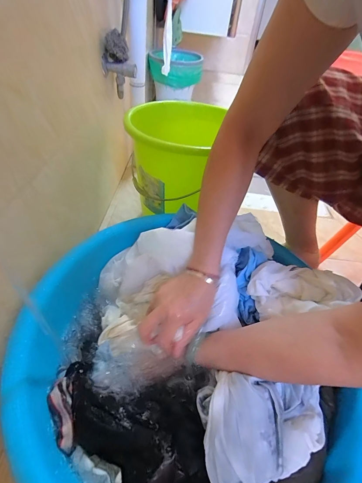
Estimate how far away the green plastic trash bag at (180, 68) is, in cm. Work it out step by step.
Edges: (148, 68), (203, 68)
Actual span ≈ 27.4 cm
Span in pixels = 203 - 148 = 55 px
Focal length ≈ 250 px
Distance = focal length · actual span / span in pixels = 250 · 27.4 / 55 = 124.5 cm
